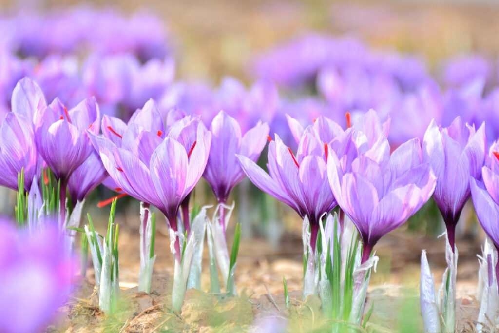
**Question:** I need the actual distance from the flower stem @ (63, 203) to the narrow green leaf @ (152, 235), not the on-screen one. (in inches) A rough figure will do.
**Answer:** 2 inches

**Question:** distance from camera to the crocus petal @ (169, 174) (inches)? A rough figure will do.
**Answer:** 16 inches

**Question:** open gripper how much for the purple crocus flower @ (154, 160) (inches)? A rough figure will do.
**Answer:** 2 inches

